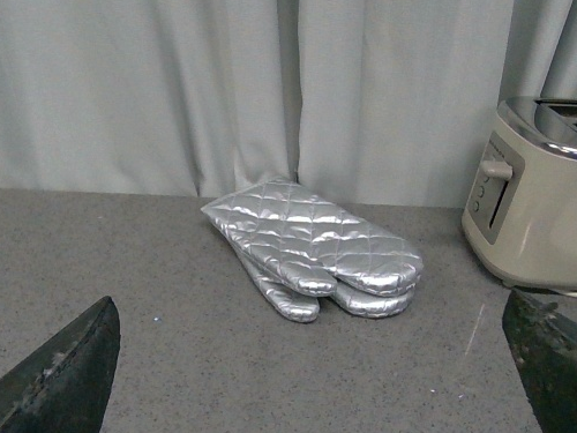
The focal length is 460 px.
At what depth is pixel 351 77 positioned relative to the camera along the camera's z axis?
1.955 feet

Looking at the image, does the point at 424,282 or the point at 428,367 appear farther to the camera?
the point at 424,282

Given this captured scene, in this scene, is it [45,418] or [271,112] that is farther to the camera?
[271,112]

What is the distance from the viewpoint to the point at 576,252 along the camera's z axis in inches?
20.12

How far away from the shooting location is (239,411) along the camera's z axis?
0.39 metres

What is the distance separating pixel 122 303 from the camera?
1.632ft

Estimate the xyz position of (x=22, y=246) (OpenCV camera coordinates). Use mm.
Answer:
(-344, 39, 575)

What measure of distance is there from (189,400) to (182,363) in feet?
0.14

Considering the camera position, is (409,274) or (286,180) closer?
(409,274)

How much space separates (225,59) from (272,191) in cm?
18.5

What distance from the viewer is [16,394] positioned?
0.218ft

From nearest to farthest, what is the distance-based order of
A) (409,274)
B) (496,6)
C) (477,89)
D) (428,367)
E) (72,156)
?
(428,367), (409,274), (496,6), (477,89), (72,156)

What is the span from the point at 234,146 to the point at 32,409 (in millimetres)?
616

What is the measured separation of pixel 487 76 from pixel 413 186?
18.0cm

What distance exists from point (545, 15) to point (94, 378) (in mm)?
649

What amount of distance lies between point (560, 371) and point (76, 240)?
60.5cm

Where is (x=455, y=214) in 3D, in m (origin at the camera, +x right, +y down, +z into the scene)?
(0.251, -0.003, 0.710)

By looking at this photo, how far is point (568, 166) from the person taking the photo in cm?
46.0

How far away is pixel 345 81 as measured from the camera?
1.954ft

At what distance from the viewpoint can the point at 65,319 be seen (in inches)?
18.52

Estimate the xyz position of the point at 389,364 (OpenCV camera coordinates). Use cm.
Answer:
(9.8, 14.3, 45.0)

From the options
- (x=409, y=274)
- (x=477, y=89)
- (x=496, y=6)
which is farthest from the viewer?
(x=477, y=89)

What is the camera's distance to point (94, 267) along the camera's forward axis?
0.55 meters
